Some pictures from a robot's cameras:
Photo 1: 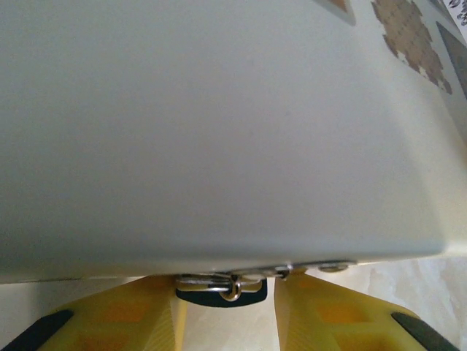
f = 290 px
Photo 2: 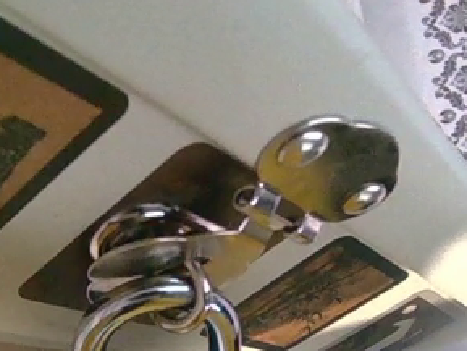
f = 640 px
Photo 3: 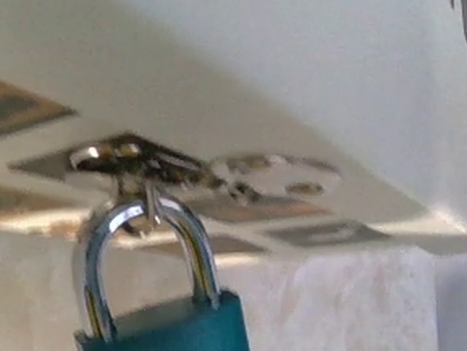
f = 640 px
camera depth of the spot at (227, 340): 90 mm
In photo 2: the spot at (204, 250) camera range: 75 mm
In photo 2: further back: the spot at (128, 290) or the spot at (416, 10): the spot at (416, 10)
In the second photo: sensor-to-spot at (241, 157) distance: 68 mm
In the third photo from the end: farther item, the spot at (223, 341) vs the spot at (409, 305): the spot at (409, 305)
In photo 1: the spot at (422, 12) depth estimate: 98 mm
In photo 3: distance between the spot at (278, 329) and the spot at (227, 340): 197 mm
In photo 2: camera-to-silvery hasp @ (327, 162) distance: 72 mm
